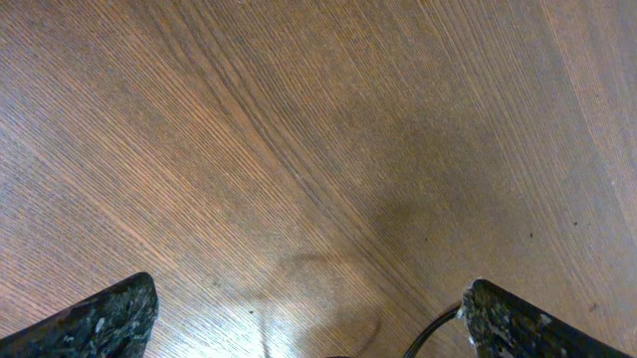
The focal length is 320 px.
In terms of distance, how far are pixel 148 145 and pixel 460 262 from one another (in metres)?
0.29

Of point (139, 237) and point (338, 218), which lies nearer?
point (139, 237)

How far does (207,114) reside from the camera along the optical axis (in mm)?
217

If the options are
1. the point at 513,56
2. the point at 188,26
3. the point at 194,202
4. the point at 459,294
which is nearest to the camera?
the point at 188,26

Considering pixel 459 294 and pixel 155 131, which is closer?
pixel 155 131

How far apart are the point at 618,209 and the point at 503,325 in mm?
430

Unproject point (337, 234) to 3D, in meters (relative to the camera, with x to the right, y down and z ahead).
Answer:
(0.015, 0.045, 0.267)

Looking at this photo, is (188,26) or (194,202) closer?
(188,26)

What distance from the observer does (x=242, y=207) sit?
238 millimetres

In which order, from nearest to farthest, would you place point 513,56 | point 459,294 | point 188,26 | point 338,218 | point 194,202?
point 188,26, point 194,202, point 338,218, point 513,56, point 459,294

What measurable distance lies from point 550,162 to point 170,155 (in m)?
0.36

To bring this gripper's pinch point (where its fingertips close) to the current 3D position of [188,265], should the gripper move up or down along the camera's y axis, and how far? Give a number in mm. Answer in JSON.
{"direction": "down", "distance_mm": 28}

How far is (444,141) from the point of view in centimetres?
28.2

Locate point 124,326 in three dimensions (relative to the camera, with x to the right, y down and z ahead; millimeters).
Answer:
(-48, 36, 79)

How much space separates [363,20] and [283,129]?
101mm

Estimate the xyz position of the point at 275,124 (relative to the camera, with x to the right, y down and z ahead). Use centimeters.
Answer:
(-3.2, -4.0, 23.3)

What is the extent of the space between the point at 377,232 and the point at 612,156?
0.977 feet

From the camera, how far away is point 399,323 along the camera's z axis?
0.31 m

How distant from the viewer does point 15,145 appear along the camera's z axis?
0.19m

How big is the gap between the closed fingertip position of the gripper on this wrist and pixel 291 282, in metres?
0.18

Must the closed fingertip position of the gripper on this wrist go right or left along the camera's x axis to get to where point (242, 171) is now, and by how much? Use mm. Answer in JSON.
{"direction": "left", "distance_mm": 54}

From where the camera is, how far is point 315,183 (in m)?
0.25

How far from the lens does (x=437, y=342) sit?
1.079 feet

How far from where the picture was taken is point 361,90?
249 mm

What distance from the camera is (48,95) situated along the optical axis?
0.617 ft

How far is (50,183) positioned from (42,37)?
85 millimetres

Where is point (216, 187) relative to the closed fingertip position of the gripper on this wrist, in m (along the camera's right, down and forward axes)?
(-0.072, -0.028, 0.133)
